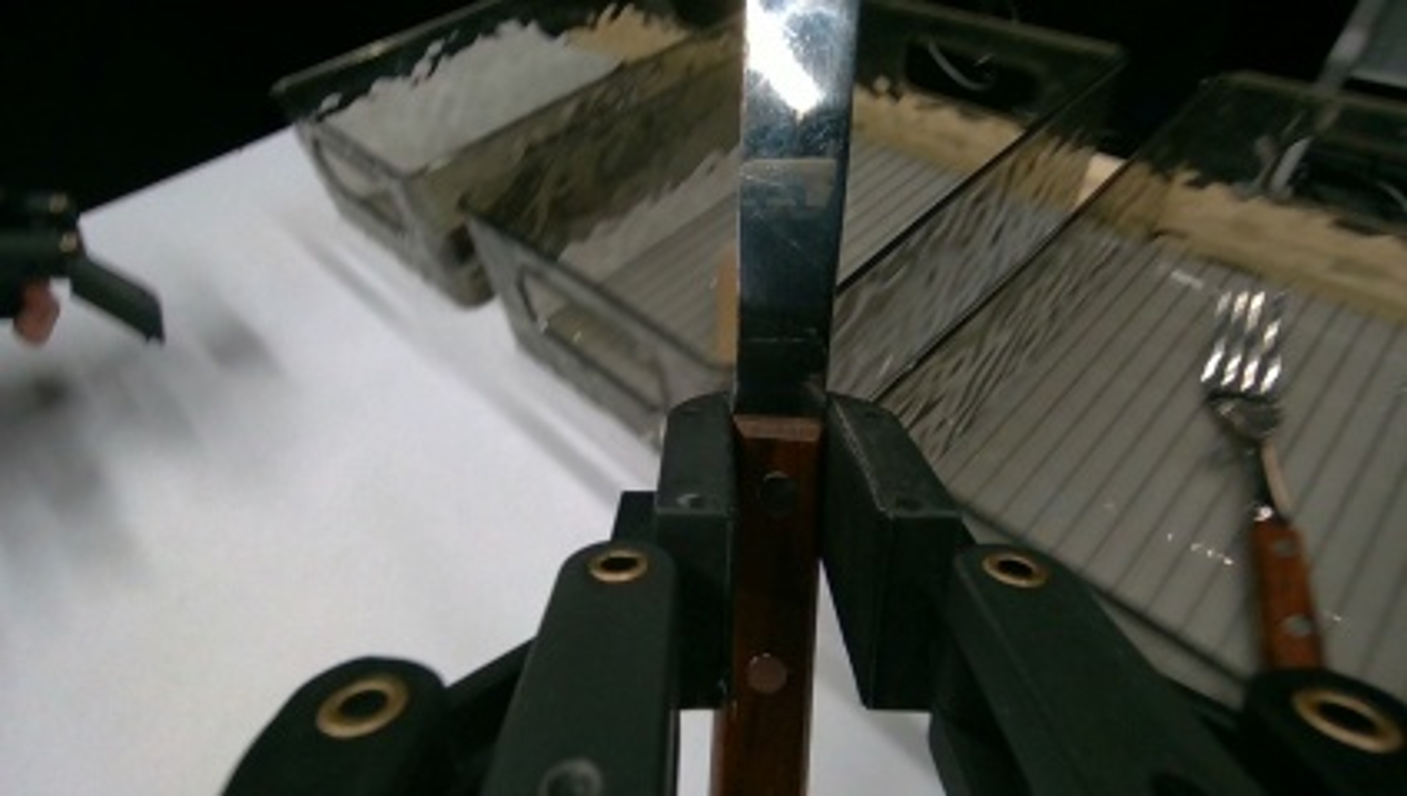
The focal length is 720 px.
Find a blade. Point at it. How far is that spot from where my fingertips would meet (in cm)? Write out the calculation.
Where the fingertips would meet: pixel (760, 440), depth ≈ 11.2 cm
Blade: pixel (798, 74), depth ≈ 7.9 cm
Forward = object depth - fingertip depth = 7.9 - 11.2 = -3.3 cm
Right of the fingertips ≈ 0.2 cm
Down from the fingertips ≈ -4.2 cm
Distance = sqrt(forward^2 + right^2 + down^2) = sqrt((-3.3)^2 + 0.2^2 + (-4.2)^2) = 5.3 cm
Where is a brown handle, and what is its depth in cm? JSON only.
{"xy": [1292, 645], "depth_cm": 20.2}
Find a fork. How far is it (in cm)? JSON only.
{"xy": [1242, 373], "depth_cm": 28.2}
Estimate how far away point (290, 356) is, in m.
0.354
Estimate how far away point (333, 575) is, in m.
0.266
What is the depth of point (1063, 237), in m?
0.242
